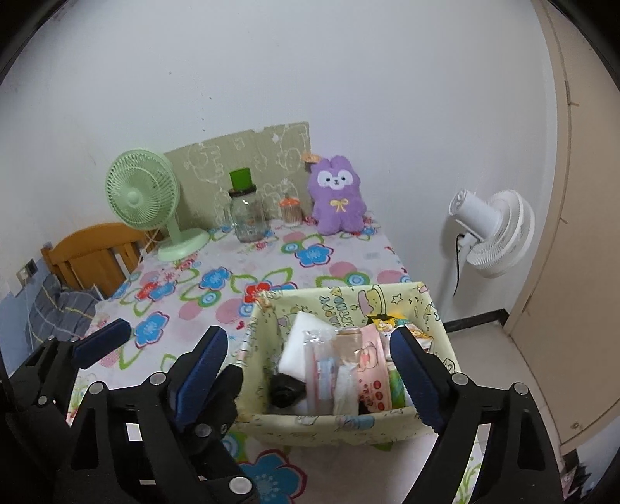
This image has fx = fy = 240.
How far do you reckon the white pack @ (300,344) is from the purple plush rabbit @ (339,202)? (in m) Roughly is fine.
Answer:
0.41
Find the depth of the small jar @ (291,209). (in m) Roughly is fine.
Answer:
0.62
The white pack @ (300,344) closer than 0.3 m to the lens?
Answer:
yes
Please tell me the depth of the green desk fan @ (142,193) as seen from the camera. (in m) Roughly is fine.
Answer:
0.43
Need the camera-distance difference: the purple plush rabbit @ (339,202) minus the pink pack @ (369,372). (in m) Roughly is fine.
Answer:
0.37
What depth would a depth sensor at the camera report for the white floor fan @ (492,232)? (in m) Roughly is fine.
Answer:
0.53
Between the flowered tablecloth @ (217,279) and the pale yellow cartoon-print box @ (337,422), which is at greater depth?
Answer:
flowered tablecloth
